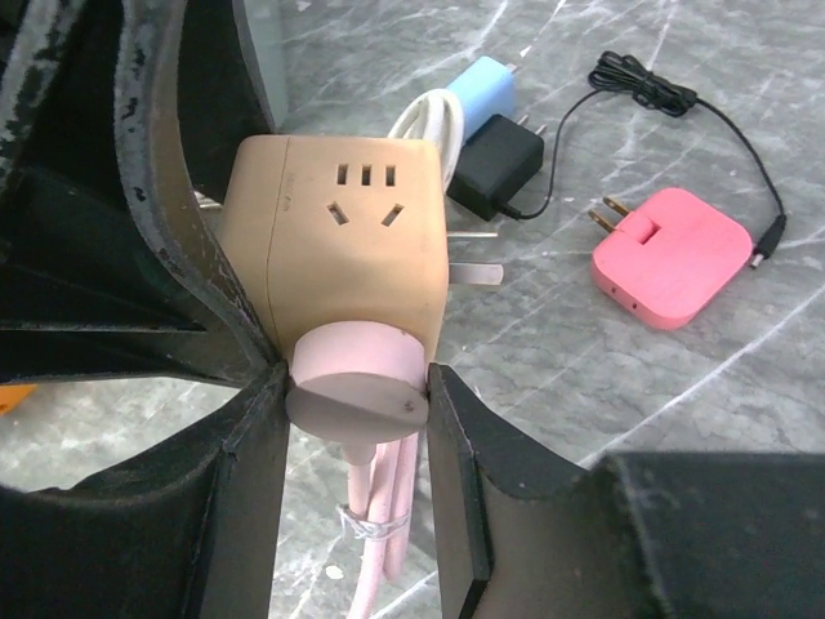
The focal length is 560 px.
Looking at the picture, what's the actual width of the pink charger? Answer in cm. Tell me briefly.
It's about 7.2 centimeters across.
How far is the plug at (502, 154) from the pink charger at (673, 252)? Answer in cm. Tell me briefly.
Roughly 10.2 centimeters.
